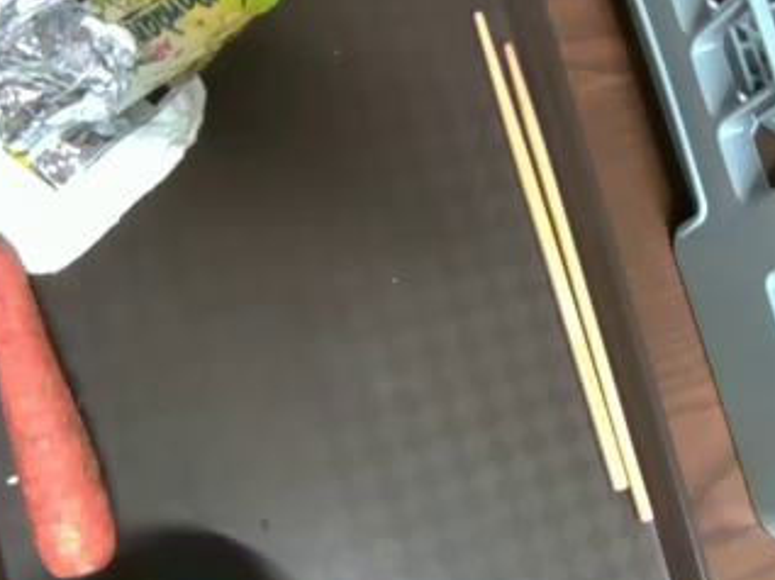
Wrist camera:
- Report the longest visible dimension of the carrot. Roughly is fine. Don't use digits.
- fourteen centimetres
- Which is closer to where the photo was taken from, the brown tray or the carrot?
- the carrot
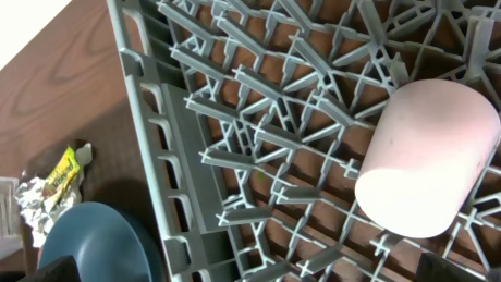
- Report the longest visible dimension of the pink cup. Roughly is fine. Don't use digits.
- ten centimetres
